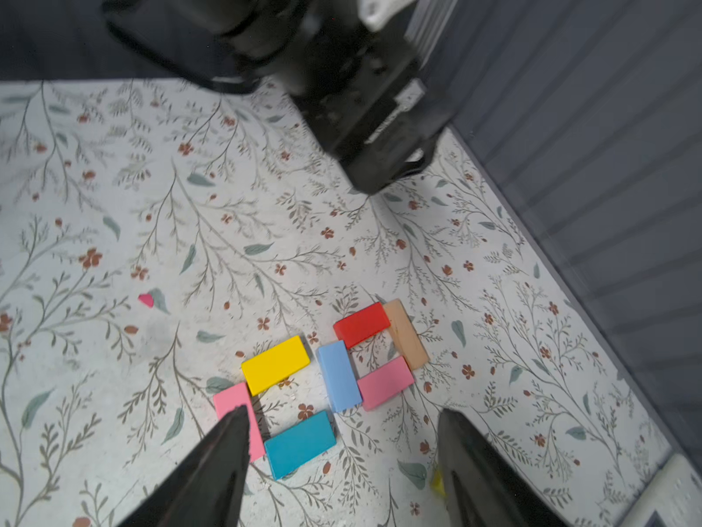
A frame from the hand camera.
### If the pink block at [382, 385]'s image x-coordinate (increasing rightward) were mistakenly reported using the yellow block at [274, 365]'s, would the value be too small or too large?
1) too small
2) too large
1)

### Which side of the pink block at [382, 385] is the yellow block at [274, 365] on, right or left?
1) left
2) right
1)

